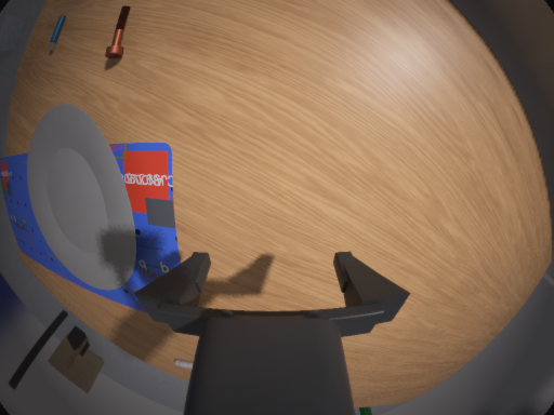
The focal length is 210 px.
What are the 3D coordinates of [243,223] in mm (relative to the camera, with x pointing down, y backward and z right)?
(14, -190, -30)

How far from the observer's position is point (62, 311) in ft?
4.143

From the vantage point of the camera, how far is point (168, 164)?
0.170m

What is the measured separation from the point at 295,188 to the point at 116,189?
0.570ft

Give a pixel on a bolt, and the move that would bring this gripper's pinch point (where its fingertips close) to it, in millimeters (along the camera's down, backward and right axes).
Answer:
[115,48], offset (-180, 13, -146)

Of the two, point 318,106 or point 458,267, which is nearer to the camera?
point 318,106

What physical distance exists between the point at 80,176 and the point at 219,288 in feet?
0.700

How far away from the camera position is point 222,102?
0.153 meters

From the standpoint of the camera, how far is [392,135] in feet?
0.524

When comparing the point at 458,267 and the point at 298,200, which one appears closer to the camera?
the point at 298,200

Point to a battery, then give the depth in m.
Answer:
(184,363), 0.283 m

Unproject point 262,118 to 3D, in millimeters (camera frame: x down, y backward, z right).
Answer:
(-71, -158, -12)

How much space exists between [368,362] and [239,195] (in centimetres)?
37.9

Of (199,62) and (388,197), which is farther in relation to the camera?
(388,197)

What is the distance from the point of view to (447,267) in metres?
0.214

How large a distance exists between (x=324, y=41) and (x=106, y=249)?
32.1 cm

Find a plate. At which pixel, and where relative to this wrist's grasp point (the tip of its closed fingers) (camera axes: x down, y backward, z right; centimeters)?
(81, 198), offset (-4.3, -5.1, -23.3)

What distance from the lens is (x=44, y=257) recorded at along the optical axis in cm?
22.6

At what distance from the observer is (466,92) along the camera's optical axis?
13.6 centimetres

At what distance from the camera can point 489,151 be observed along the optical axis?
157 millimetres
